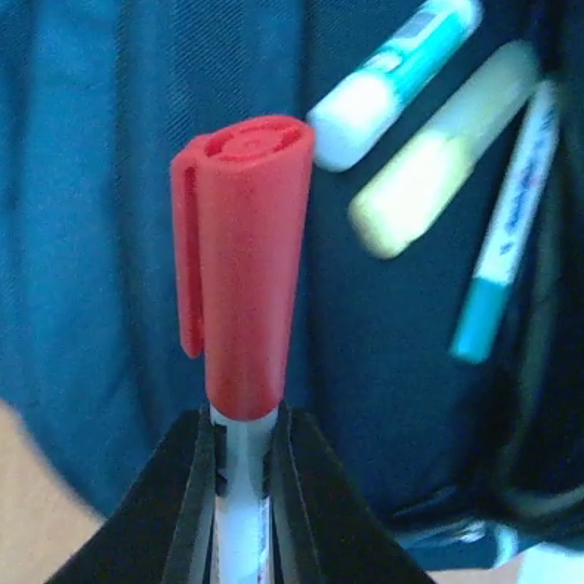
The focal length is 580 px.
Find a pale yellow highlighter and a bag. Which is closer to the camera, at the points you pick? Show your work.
Pale yellow highlighter: at (402, 200), depth ~ 18.1 cm
Bag: at (51, 30), depth ~ 14.6 cm
Depths: 14.6 < 18.1
Closer to the camera: bag
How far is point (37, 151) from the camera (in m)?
0.143
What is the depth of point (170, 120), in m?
0.139
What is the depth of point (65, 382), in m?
0.146
